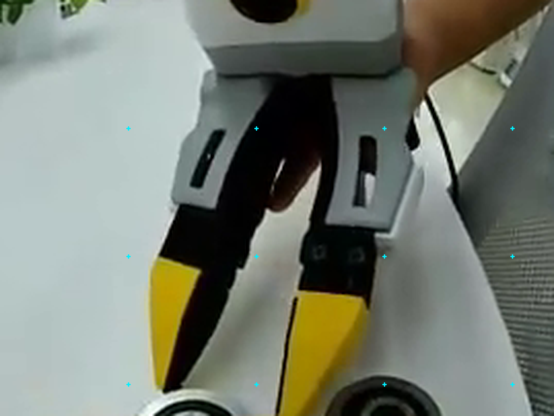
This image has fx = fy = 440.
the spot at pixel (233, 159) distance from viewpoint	16.7 cm
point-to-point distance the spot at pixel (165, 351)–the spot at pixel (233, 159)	7.6 cm
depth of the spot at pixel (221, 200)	16.3 cm
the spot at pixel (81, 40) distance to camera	80.2 cm
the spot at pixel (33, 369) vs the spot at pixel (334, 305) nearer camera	The spot at pixel (334, 305)
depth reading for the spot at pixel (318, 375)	13.0 cm
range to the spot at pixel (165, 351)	14.8 cm
